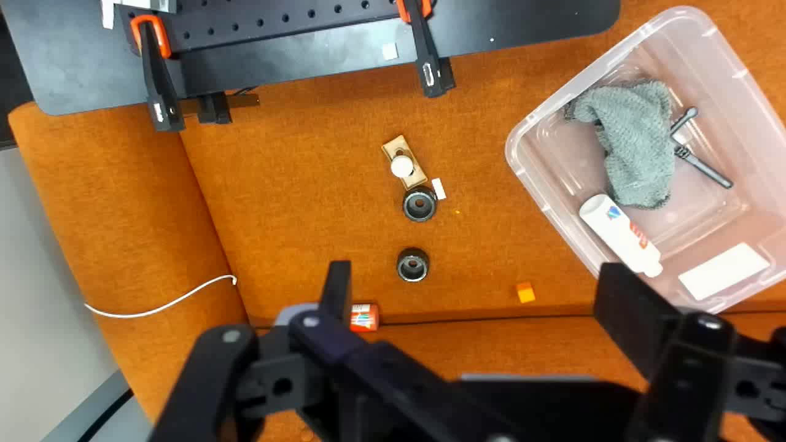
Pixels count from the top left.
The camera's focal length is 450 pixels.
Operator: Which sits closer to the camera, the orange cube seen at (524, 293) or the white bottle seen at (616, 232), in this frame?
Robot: Should be the white bottle.
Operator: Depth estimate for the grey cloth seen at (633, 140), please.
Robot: Maybe 65.5 centimeters.
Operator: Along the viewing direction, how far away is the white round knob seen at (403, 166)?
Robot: I'd say 74.3 centimeters.
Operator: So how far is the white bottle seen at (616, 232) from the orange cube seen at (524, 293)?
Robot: Somewhere around 19.7 centimeters.
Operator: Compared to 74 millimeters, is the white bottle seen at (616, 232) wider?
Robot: No
